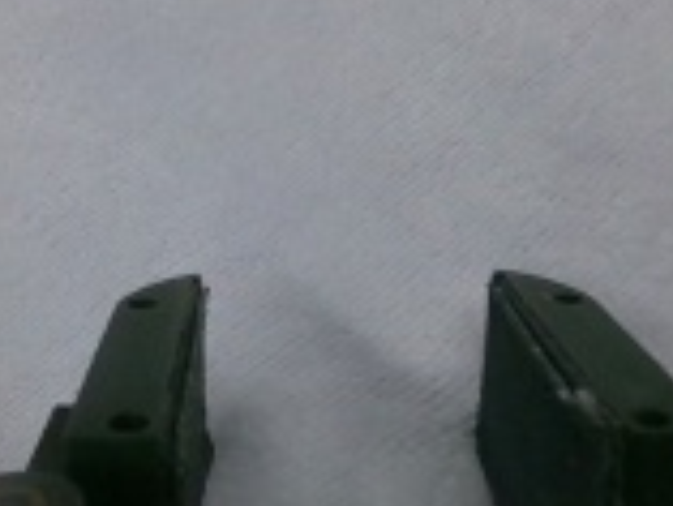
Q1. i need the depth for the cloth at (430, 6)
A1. 16.4 centimeters

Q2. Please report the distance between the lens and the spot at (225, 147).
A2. 16.0 centimeters

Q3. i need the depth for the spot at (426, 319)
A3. 14.0 centimeters

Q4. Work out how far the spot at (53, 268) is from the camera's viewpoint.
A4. 15.5 centimeters

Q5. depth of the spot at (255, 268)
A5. 14.9 centimeters

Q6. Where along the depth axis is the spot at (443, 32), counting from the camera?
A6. 16.1 centimeters

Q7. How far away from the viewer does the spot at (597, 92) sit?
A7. 15.1 centimeters

